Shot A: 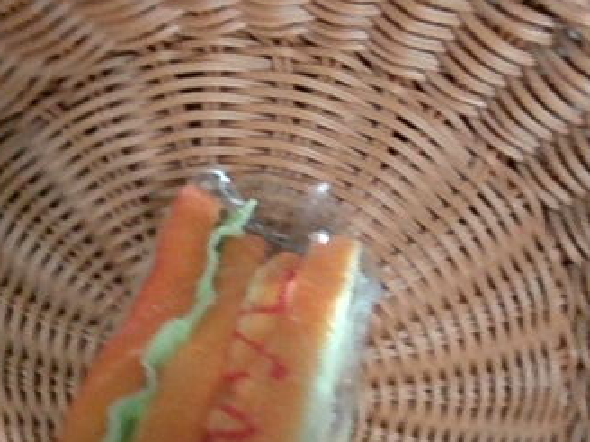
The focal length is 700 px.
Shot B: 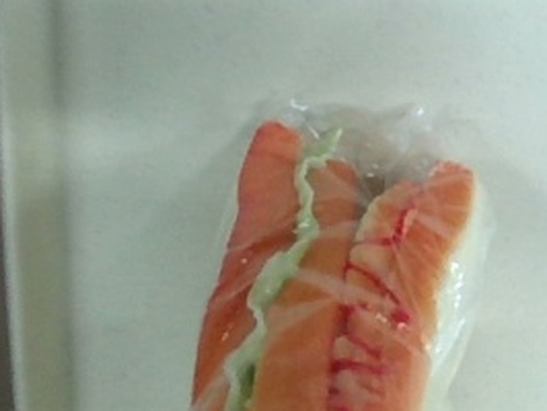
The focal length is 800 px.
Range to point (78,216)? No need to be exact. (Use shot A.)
21 cm.
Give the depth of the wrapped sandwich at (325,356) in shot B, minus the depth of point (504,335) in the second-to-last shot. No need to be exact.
-9 cm.
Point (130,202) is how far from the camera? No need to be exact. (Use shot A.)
21 cm.
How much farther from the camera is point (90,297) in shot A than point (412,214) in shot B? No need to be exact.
5 cm.
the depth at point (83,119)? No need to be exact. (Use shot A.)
20 cm.
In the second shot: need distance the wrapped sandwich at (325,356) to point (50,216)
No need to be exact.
11 cm.
